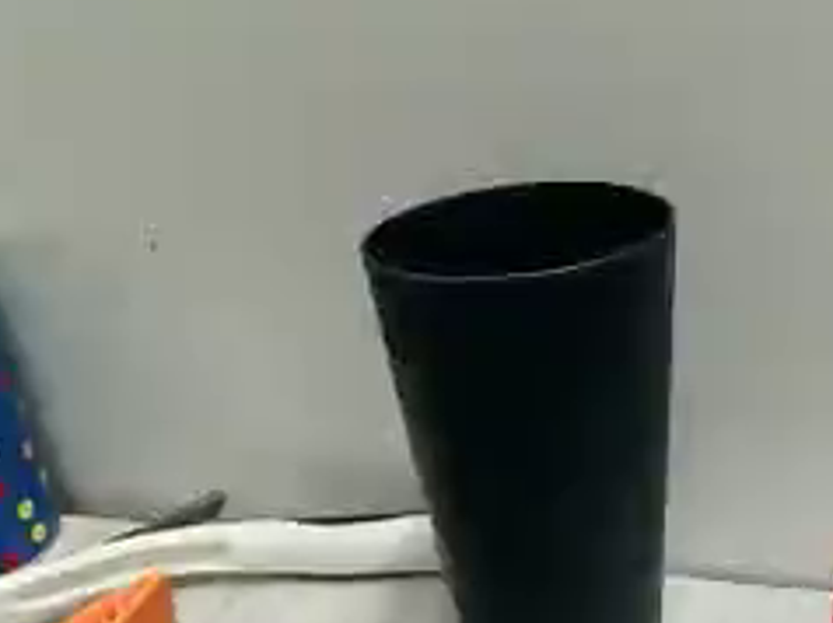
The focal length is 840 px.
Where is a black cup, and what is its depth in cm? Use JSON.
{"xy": [523, 295], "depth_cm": 20.6}
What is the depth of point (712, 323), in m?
0.30
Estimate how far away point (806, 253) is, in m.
0.28
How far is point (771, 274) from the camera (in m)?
0.28
